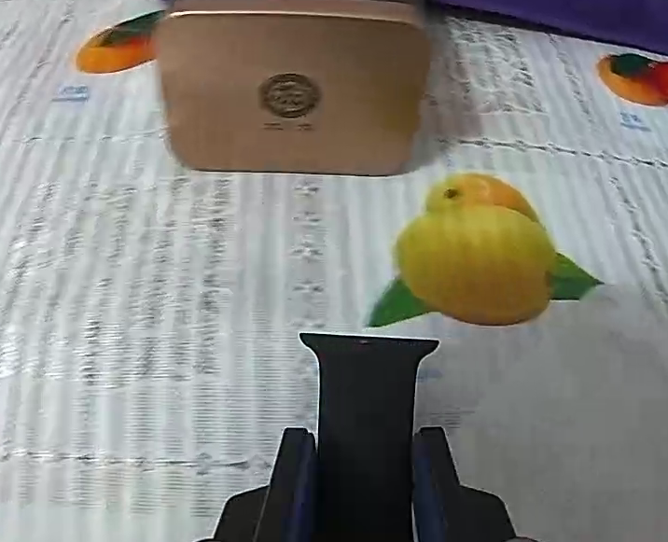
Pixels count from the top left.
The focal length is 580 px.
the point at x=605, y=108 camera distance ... 0.234 m
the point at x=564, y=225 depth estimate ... 0.191 m
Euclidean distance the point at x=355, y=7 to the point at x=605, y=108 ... 0.146 m
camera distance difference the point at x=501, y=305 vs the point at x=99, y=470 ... 0.037 m
